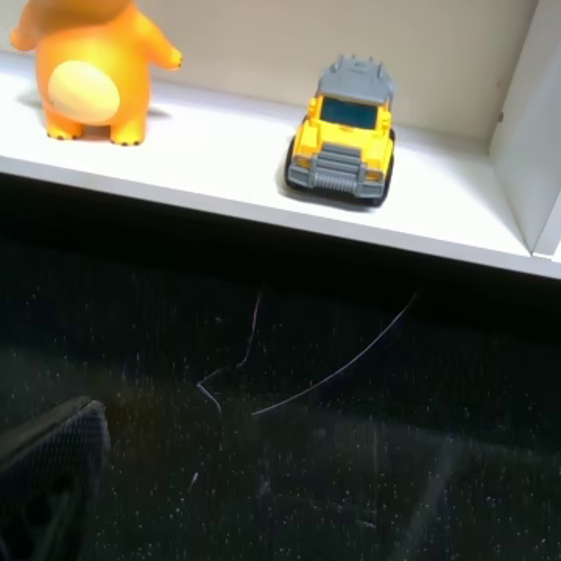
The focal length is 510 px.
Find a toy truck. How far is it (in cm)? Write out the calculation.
Position in the image: (340, 155)
Edges: (304, 118), (393, 137)
Apparent size = sqrt((393 - 304)**2 + (137 - 118)**2) = 91 px
True size ~ 5.2 cm
Depth = focal length * true size / apparent size = 510 * 5.2 / 91 = 29.1 cm
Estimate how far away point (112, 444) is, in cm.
25.6
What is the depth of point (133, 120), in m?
0.328
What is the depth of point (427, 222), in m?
0.308
